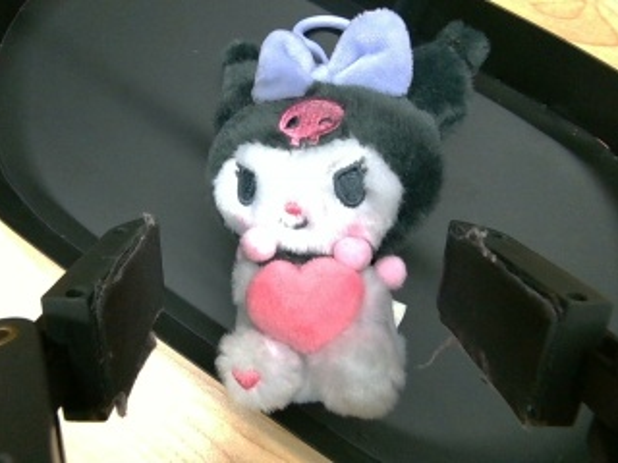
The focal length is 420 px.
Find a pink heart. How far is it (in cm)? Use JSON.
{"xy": [304, 298], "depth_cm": 11.0}
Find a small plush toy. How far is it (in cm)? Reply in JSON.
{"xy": [325, 168], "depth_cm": 11.8}
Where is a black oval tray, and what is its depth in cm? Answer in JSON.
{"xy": [78, 81], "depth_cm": 18.0}
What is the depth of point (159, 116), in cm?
17.5
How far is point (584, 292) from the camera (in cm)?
6.6
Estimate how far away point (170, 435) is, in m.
0.16
